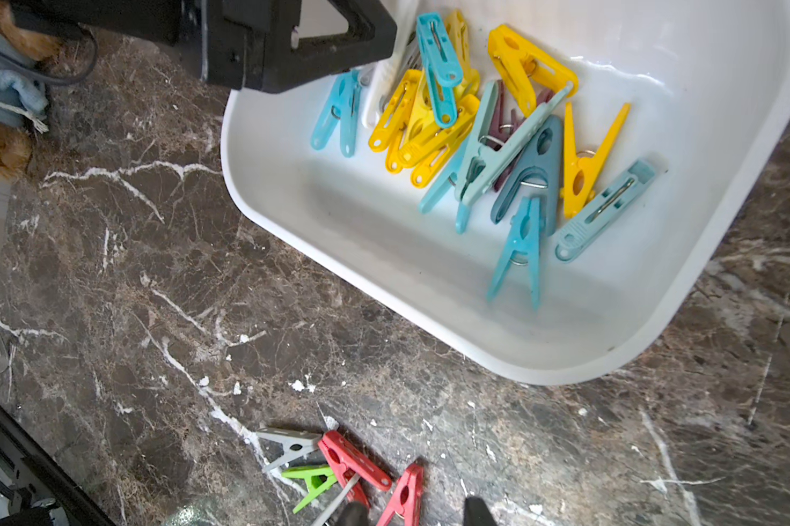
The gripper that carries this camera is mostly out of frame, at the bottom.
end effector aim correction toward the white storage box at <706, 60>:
Right by 0.121 m and up by 0.109 m.
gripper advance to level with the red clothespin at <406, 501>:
0.089 m.
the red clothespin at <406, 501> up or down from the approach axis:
Down.
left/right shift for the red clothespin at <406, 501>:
Left by 0.006 m.
